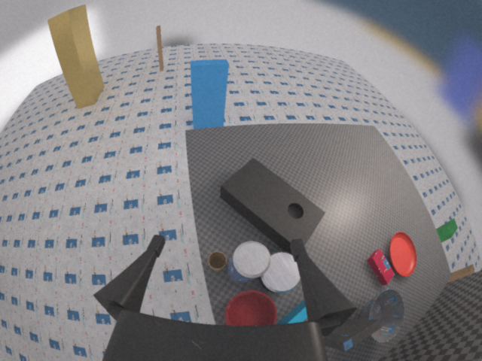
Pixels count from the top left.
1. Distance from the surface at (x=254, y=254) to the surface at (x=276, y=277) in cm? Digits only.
11.9
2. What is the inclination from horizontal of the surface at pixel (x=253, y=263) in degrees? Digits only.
0
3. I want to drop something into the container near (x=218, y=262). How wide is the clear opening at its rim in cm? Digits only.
3.1
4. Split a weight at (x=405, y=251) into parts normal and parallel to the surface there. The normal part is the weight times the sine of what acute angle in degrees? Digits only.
90
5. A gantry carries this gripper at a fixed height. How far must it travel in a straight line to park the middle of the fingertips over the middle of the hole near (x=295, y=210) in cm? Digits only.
19.3
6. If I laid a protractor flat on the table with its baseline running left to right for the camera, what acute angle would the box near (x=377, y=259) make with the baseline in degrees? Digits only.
62
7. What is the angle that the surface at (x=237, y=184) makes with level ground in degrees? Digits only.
0
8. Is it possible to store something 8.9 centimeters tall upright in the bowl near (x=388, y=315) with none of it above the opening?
No
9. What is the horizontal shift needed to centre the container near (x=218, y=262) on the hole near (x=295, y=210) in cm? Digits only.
18.7
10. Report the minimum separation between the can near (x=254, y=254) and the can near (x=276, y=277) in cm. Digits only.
0.7
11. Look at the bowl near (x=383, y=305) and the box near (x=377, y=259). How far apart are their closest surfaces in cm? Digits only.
3.5
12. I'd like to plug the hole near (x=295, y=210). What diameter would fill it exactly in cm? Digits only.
3.7
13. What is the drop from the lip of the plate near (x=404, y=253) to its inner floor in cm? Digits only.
1.3
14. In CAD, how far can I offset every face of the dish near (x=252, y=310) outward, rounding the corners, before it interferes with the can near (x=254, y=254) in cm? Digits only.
1.7
